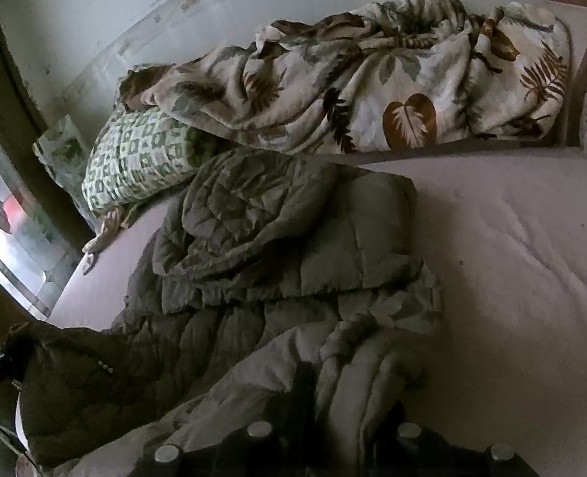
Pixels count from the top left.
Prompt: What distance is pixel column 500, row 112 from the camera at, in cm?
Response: 45.6 centimeters

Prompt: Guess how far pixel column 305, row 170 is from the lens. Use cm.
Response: 42.8 centimeters

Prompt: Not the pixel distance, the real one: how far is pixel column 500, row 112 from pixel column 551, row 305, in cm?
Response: 39.8 centimeters

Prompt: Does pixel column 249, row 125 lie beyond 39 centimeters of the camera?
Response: yes

